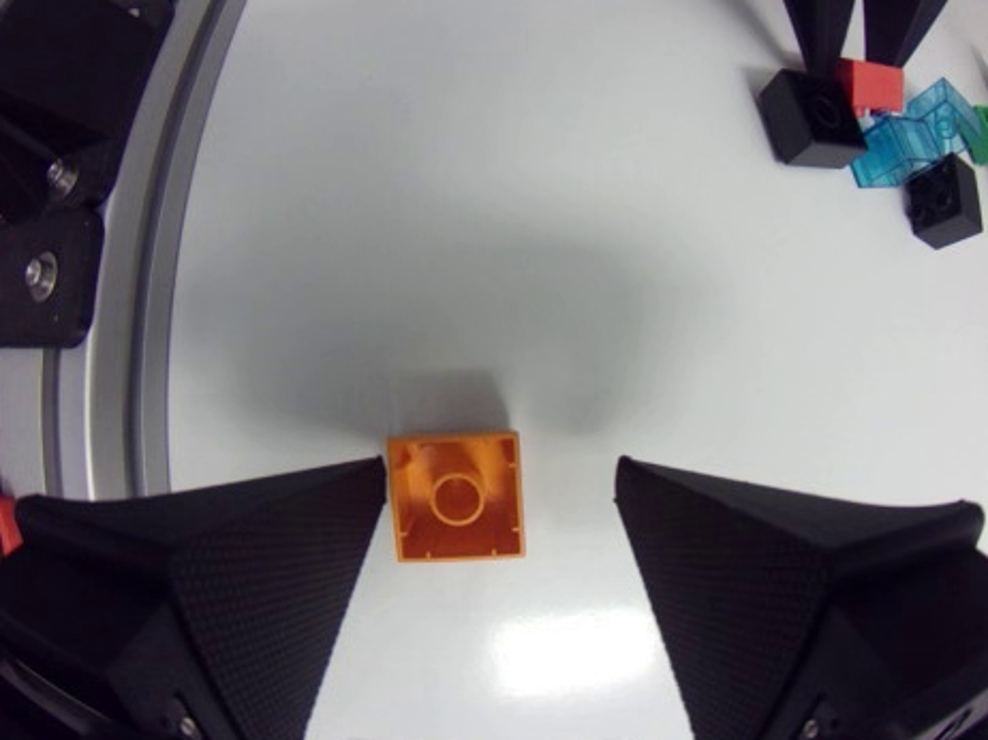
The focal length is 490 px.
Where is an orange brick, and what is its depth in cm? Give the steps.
Position in the image: (456, 497)
Endpoints: (389, 500), (519, 494)
Size in pixels = √((519 - 389)² + (500 - 494)²) = 130 px
Physical size ≈ 3.2 cm
Depth = focal length · physical size / size in pixels = 490 · 3.2 / 130 = 12.1 cm
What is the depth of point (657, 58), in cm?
15.4
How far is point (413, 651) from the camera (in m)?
0.127
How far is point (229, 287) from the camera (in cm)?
13.6
